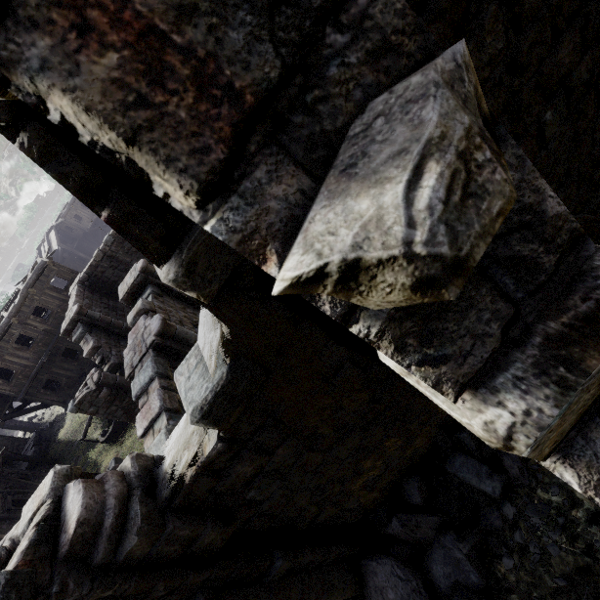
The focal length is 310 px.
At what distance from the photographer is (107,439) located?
1932 cm

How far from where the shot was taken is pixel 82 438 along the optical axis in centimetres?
1865

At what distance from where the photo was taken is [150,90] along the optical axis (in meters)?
0.68

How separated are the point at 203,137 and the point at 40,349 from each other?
92.8 ft

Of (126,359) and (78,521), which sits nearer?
(78,521)

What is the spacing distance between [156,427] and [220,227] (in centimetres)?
628

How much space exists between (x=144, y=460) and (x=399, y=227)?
4261 mm

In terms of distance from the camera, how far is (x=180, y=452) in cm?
342

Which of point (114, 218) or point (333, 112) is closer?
point (333, 112)

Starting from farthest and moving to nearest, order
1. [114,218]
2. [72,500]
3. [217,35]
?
[72,500] > [114,218] > [217,35]

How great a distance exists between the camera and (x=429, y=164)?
600mm

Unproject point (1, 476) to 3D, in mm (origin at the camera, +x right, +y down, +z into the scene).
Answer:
(-15243, 9010, 16002)

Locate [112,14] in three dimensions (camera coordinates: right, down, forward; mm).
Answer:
(-373, -570, 635)

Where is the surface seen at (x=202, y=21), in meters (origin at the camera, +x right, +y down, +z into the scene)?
(-0.21, -0.59, 0.67)

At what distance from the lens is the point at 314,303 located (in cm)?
88

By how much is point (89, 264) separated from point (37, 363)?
880cm

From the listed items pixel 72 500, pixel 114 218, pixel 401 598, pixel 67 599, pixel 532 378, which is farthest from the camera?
pixel 401 598

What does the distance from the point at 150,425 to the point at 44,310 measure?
33.6 meters

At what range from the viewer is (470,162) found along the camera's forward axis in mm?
637

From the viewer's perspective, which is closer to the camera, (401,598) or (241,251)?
(241,251)

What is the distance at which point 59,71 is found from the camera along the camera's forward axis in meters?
0.64

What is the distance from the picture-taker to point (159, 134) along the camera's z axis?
2.30 feet

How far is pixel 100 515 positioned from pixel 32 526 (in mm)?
617
